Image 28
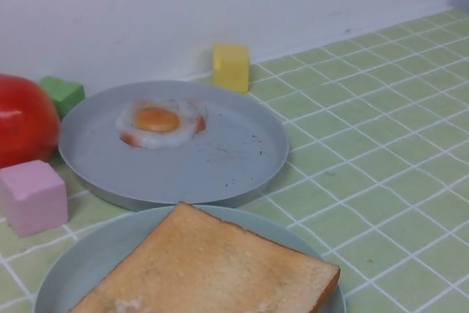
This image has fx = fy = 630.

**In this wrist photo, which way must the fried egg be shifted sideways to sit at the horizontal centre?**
right

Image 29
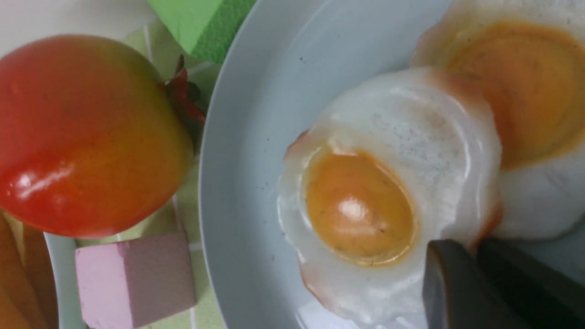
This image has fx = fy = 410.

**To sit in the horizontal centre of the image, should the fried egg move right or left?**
left

